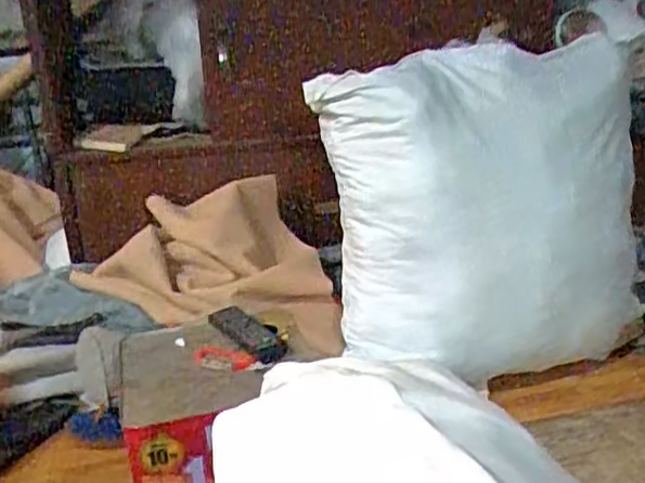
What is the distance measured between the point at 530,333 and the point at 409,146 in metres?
0.38

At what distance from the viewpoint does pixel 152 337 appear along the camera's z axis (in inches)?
38.91

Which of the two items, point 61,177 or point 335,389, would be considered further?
point 61,177

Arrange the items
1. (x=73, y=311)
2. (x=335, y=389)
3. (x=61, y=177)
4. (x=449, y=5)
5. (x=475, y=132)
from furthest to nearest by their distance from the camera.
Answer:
(x=61, y=177), (x=73, y=311), (x=475, y=132), (x=449, y=5), (x=335, y=389)

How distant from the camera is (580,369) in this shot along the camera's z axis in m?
1.29

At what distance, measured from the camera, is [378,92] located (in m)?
1.02

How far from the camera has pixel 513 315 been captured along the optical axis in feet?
3.84

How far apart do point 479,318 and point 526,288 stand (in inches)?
3.50

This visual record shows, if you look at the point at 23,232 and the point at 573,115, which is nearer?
the point at 573,115

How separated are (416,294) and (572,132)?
388 millimetres

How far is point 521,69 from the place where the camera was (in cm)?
111.0

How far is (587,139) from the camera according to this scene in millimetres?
1219

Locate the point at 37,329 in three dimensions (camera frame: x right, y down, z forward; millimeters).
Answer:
(-481, 149, 1248)

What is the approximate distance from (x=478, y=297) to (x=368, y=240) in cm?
19.4

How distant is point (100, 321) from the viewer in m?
1.21

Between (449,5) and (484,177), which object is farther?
(484,177)

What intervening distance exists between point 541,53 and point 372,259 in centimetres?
41.6

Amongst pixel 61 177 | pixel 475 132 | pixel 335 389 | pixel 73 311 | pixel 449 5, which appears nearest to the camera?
pixel 335 389

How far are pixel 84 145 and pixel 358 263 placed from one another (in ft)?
1.90

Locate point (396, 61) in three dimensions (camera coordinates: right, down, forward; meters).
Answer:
(0.107, -0.261, 1.051)

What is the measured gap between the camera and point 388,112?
105.0 cm

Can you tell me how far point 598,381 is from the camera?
1.21 meters

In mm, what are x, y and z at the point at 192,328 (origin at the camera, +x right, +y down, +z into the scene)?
(-186, 125, 1052)
